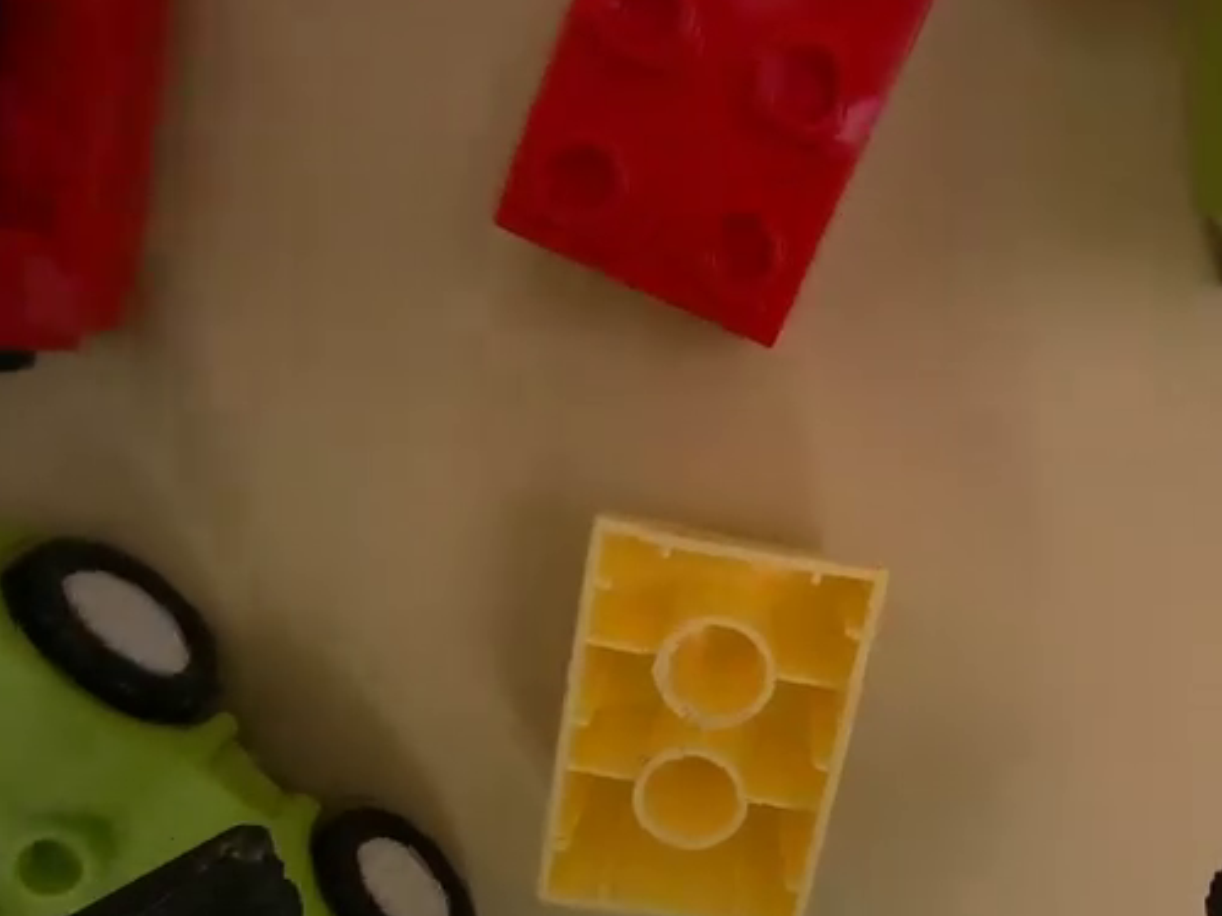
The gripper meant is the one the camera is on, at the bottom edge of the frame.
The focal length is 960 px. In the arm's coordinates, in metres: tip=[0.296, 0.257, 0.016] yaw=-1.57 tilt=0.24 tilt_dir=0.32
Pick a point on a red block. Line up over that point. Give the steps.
Red block: pixel (728, 111)
Going straight down, the gripper lands at: (759, 794)
Error right in the picture ≈ -0.003 m
Error up in the picture ≈ 0.075 m
Picture right, in the arm's axes = (cos(yaw), sin(yaw)) = (cos(-1.57), sin(-1.57)) = (0.001, -1.000)
Picture up, in the arm's axes = (-sin(yaw), cos(yaw)) = (1.000, 0.001)
Move = error right · picture right + error up · picture up = -0.003 · (0.001, -1.000) + 0.075 · (1.000, 0.001) = (0.075, 0.003) m
Goal = tip + move = (0.296, 0.257) + (0.075, 0.003) = (0.371, 0.260) m
Length of the move = √(0.075² + 0.003²) = 0.075 m
Lined up already (within 0.02 m)? 0.075 ≥ 0.02, so no
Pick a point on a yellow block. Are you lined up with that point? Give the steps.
Yellow block: pixel (711, 728)
Going straight down, the gripper lands at: (759, 794)
Error right in the picture ≈ -0.006 m
Error up in the picture ≈ 0.008 m
Picture right, in the arm's axes = (cos(yaw), sin(yaw)) = (cos(-1.57), sin(-1.57)) = (0.001, -1.000)
Picture up, in the arm's axes = (-sin(yaw), cos(yaw)) = (1.000, 0.001)
Move = error right · picture right + error up · picture up = -0.006 · (0.001, -1.000) + 0.008 · (1.000, 0.001) = (0.008, 0.006) m
Goal = tip + move = (0.296, 0.257) + (0.008, 0.006) = (0.304, 0.263) m
Length of the move = √(0.008² + 0.006²) = 0.010 m
Lined up (within 0.02 m)? 0.010 < 0.02, so yes
